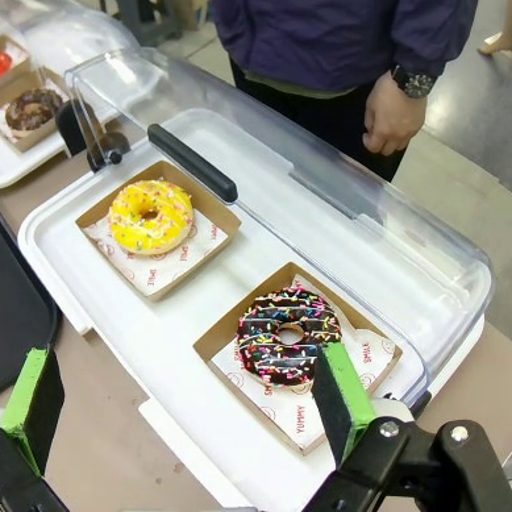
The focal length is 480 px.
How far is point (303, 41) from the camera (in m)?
0.61
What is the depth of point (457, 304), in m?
0.43
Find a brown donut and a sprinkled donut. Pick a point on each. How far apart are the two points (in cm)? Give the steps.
Brown donut: pixel (34, 107), depth: about 67.9 cm
Sprinkled donut: pixel (279, 363), depth: about 39.1 cm
Difference across the image: about 43.7 cm
Depth difference = 67.9 - 39.1 = 28.8 cm
Distance = sqrt(difference across the image^2 + depth difference^2) = sqrt(43.7^2 + 28.8^2) = 52.3 cm
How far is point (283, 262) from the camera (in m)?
0.49
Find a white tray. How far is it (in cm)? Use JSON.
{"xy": [80, 281], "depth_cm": 50.7}
